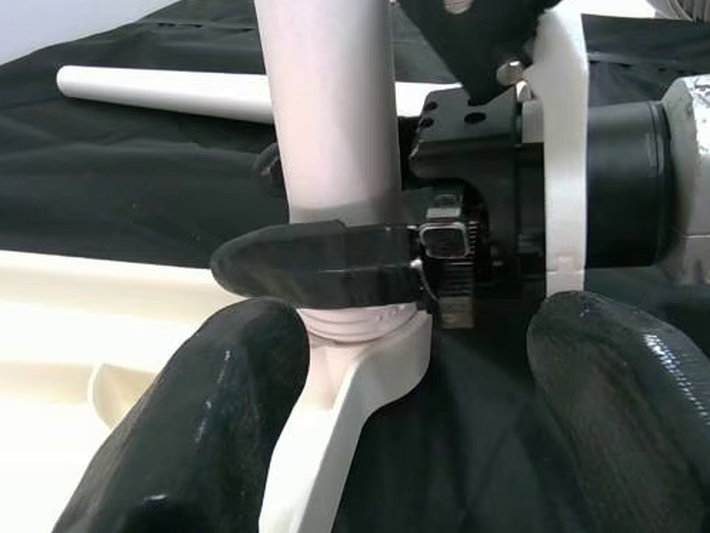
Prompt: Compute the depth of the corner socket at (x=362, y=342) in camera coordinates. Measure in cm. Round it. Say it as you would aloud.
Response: Seventeen centimetres.

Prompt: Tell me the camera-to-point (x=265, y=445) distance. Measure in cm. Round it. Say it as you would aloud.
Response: Eight centimetres.

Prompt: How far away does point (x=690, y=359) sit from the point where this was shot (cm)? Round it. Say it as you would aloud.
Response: Seven centimetres.

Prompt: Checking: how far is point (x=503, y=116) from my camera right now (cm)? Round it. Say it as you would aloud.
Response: Fourteen centimetres.

